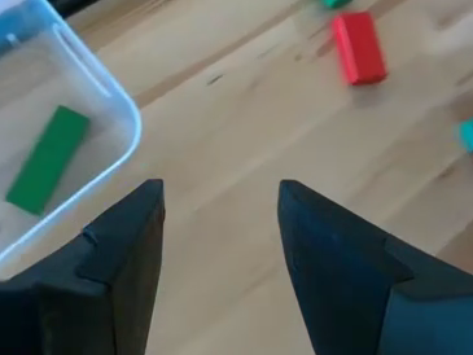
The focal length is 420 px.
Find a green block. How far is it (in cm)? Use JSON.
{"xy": [29, 193], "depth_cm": 29.1}
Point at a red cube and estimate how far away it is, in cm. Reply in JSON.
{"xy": [355, 33], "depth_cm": 35.0}
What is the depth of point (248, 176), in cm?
32.6
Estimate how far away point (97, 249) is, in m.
0.068
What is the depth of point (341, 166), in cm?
33.7
